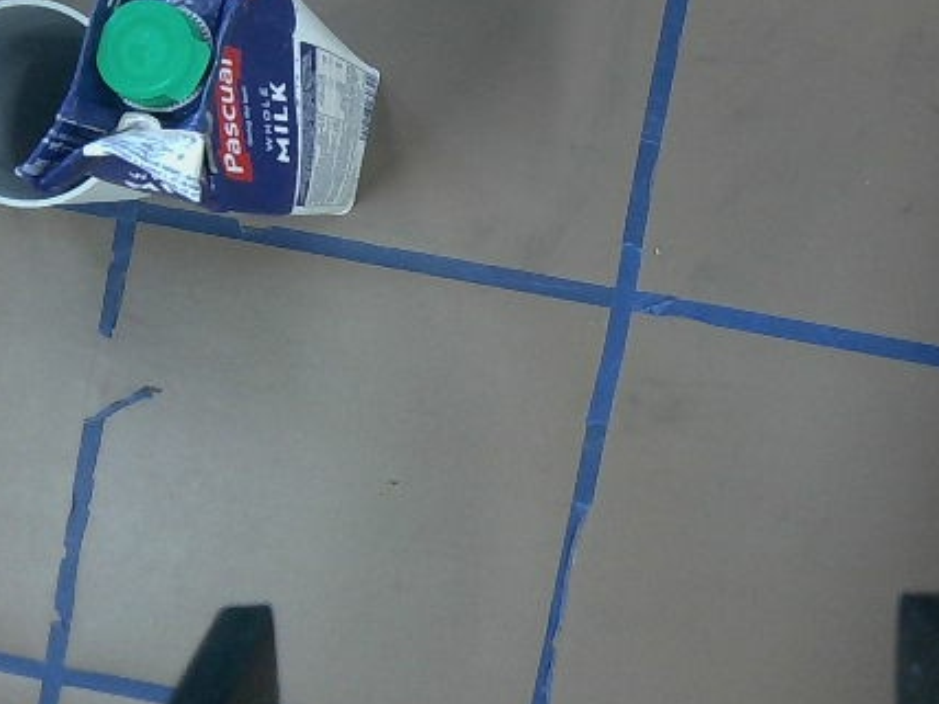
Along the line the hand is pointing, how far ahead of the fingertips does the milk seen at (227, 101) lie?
Roughly 169 mm
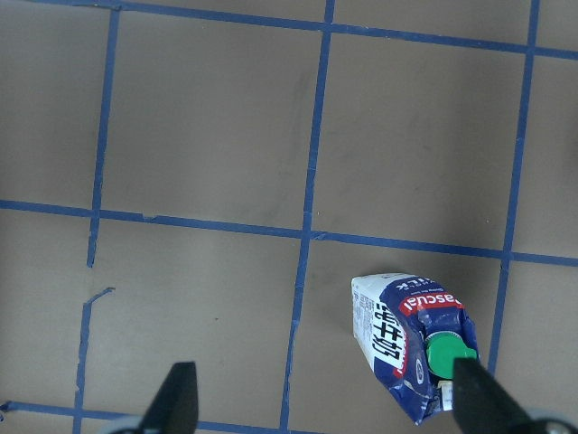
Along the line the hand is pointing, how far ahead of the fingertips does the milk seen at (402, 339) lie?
Roughly 186 mm
